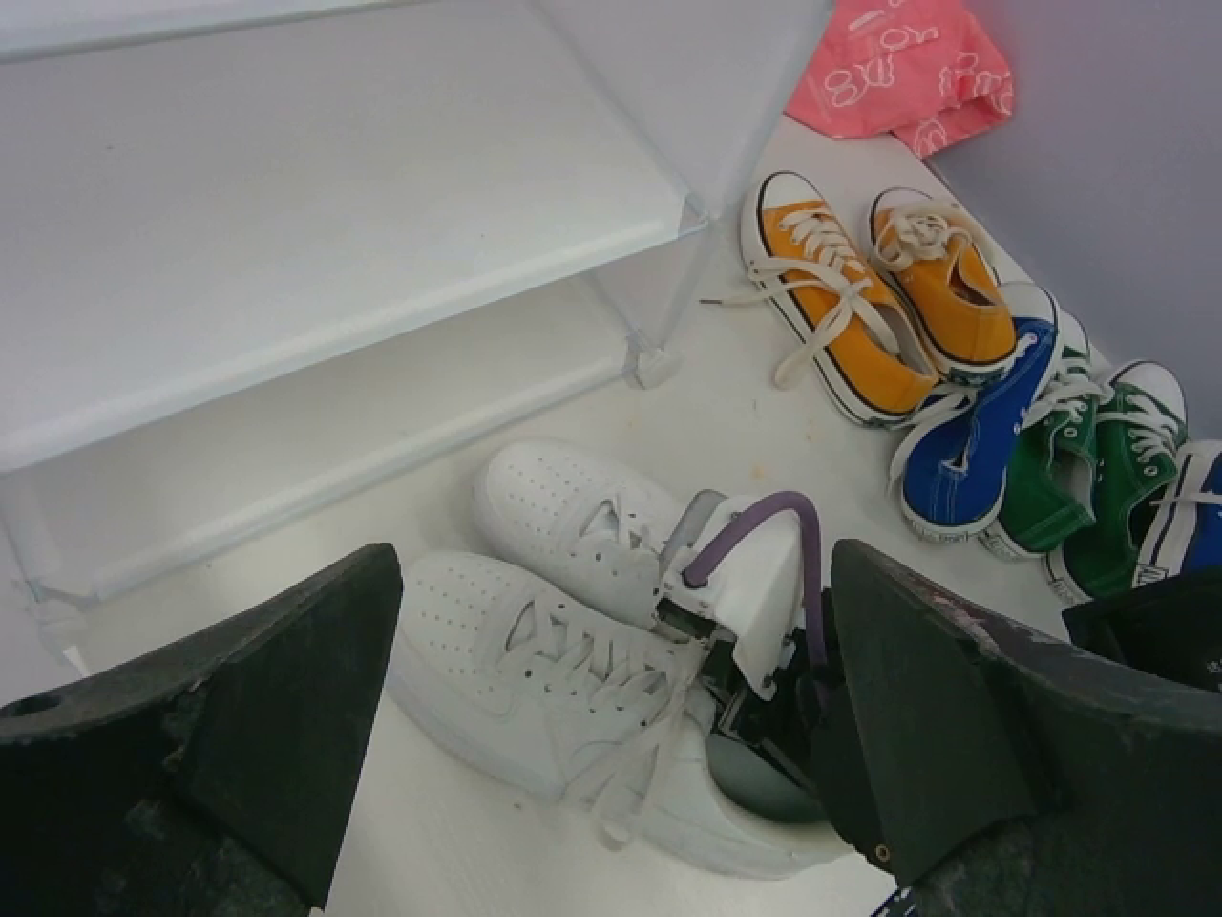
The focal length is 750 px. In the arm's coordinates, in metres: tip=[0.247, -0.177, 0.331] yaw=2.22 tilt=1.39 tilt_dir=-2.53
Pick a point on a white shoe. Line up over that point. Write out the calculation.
White shoe: at (558, 698)
Where the gripper would land: (500, 751)
Error right in the picture ≈ 0.024 m
Error up in the picture ≈ 0.022 m
Picture right, in the arm's axes = (cos(yaw), sin(yaw)) = (cos(2.22), sin(2.22)) = (-0.605, 0.797)
Picture up, in the arm's axes = (-sin(yaw), cos(yaw)) = (-0.797, -0.605)
Move = error right · picture right + error up · picture up = 0.024 · (-0.605, 0.797) + 0.022 · (-0.797, -0.605) = (-0.032, 0.006) m
Goal = tip + move = (0.247, -0.177) + (-0.032, 0.006) = (0.215, -0.171) m
Length of the move = √((-0.032)² + 0.006²) = 0.033 m
Lined up already (within 0.02 m)? 0.033 ≥ 0.02, so no
